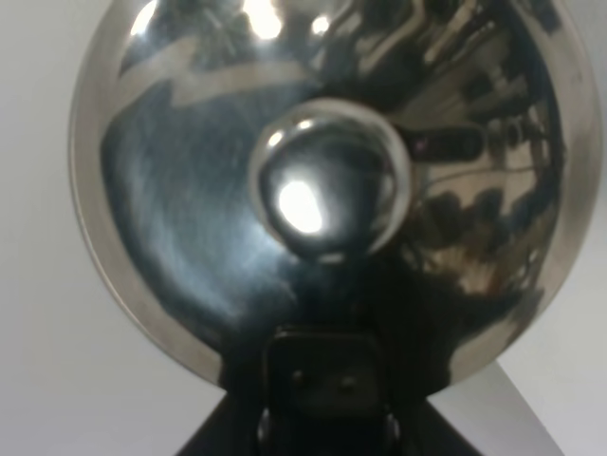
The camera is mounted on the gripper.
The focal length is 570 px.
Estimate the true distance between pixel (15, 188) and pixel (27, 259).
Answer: roughly 37 mm
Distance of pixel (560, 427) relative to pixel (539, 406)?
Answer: roughly 16 mm
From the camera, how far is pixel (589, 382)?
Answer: roughly 284 mm
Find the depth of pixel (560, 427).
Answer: roughly 332 mm
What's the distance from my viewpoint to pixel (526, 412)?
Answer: roughly 342 mm
